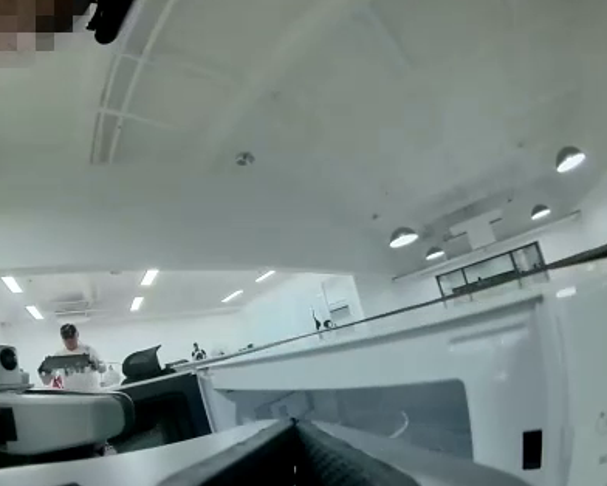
Could you figure out which of the point at (339,99) and the point at (281,180) is farther away?
the point at (281,180)
Which one is deeper in the image, the point at (502,206) or the point at (209,154)?
the point at (502,206)
Can you tell how far the point at (404,116) is from the camera, in metres?
2.99 m
Not the pixel distance, the real one: how far is the point at (209,154) from the point at (110,262), in metres?
1.66 m
